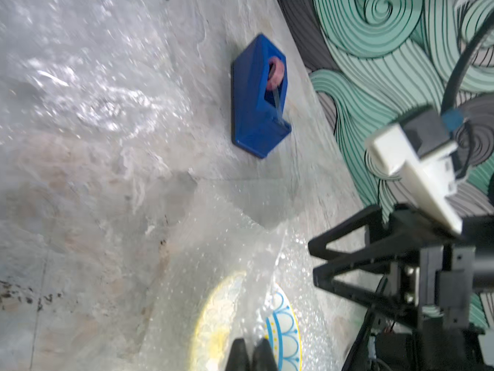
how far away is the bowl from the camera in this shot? about 24.2 centimeters
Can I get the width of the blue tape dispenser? about 8.1 centimeters
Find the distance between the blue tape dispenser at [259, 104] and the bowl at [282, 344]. about 26.9 centimeters
